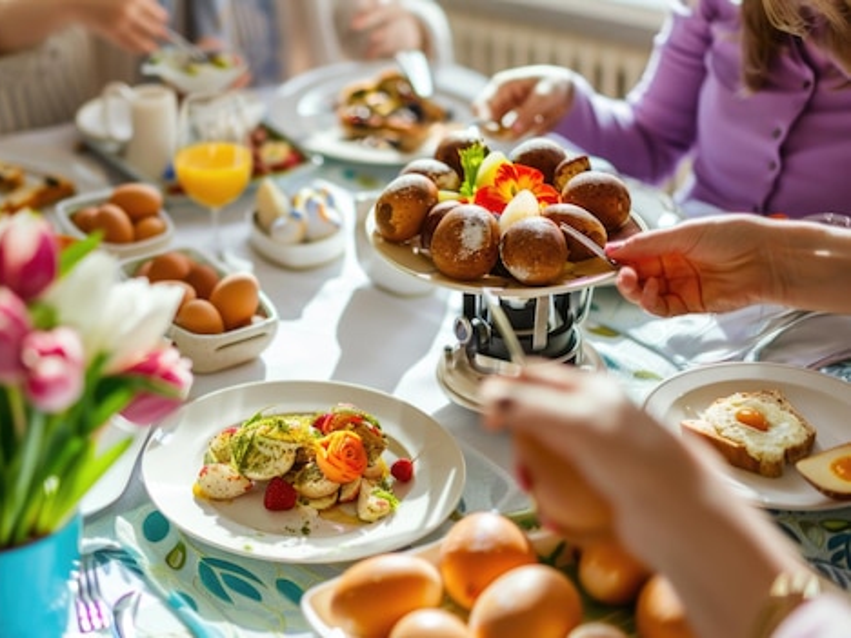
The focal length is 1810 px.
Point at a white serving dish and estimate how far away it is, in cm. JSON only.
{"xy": [222, 342], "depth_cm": 170.6}
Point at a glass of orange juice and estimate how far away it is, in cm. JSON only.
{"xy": [213, 155], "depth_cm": 199.5}
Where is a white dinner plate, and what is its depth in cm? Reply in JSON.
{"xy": [295, 524], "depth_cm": 150.1}
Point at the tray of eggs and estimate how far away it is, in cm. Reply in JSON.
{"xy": [500, 219], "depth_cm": 160.8}
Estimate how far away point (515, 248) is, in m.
1.55
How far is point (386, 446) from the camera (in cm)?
157.5
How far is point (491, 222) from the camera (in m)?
1.58
